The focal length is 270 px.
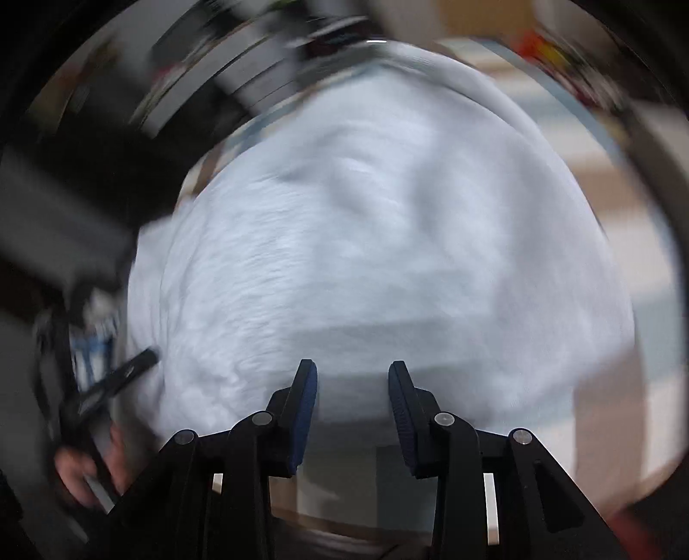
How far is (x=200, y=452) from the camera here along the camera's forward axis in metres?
0.062

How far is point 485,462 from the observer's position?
0.205 feet

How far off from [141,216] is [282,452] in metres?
2.510

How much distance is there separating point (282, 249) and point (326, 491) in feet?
0.612

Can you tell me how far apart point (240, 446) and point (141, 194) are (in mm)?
2206

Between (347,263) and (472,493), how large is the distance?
0.141 metres

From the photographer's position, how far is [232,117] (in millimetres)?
1193

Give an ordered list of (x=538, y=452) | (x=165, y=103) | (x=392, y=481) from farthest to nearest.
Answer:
(x=165, y=103) → (x=392, y=481) → (x=538, y=452)

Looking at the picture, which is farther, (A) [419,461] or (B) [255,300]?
(B) [255,300]

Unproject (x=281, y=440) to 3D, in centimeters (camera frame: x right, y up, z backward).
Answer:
(-2.2, -4.4, -7.0)

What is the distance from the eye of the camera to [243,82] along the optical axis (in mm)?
953

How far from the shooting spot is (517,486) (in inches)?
1.84

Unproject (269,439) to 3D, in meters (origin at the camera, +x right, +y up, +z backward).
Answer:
(-0.026, -0.044, -0.071)

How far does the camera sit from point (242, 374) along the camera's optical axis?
0.550 feet

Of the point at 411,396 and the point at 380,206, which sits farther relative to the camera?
the point at 380,206

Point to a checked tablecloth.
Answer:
(603, 430)

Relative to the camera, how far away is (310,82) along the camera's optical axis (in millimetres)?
875

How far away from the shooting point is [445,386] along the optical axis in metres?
0.122
